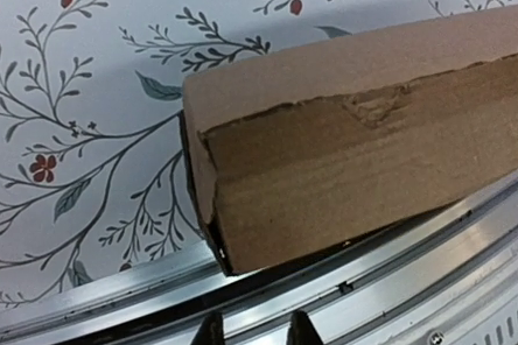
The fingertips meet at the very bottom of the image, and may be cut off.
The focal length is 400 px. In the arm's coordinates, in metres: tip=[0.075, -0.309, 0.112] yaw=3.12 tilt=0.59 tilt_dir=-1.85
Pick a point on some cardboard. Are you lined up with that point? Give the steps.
Cardboard: at (321, 142)
Going straight down, the gripper lands at: (222, 254)
Gap right in the image ≈ 0.021 m
Gap up in the image ≈ 0.049 m
Image right, in the arm's axes = (cos(yaw), sin(yaw)) = (cos(3.12), sin(3.12)) = (-1.000, 0.022)
Image up, in the arm's axes = (-sin(yaw), cos(yaw)) = (-0.022, -1.000)
Move = gap right × image right + gap up × image up = 0.021 × (-1.000, 0.022) + 0.049 × (-0.022, -1.000) = (-0.022, -0.049) m
Goal = tip + move = (0.075, -0.309) + (-0.022, -0.049) = (0.053, -0.358) m
Distance to move = √((-0.022)² + (-0.049)²) = 0.054 m
Lined up (within 0.02 m)? 0.054 ≥ 0.02, so no
